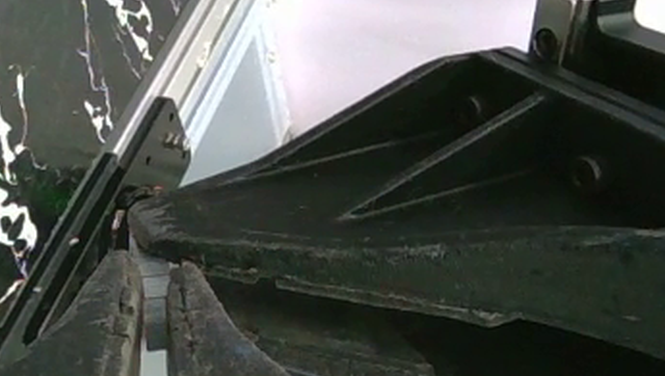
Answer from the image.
Report the depth value at the surface at (365, 214). I need it in cm.
=> 15.4 cm
Say whether the surface at (388, 353) is located less than 6 cm from the camera that shot this. Write 1 for yes and 0 for no.
=> 0
Check whether the distance from the camera to the surface at (515, 276) is below 30 cm. Write 1 for yes and 0 for no.
=> 1
I want to know how far the surface at (633, 369) is from the camera. I need it in cm.
=> 14.7 cm
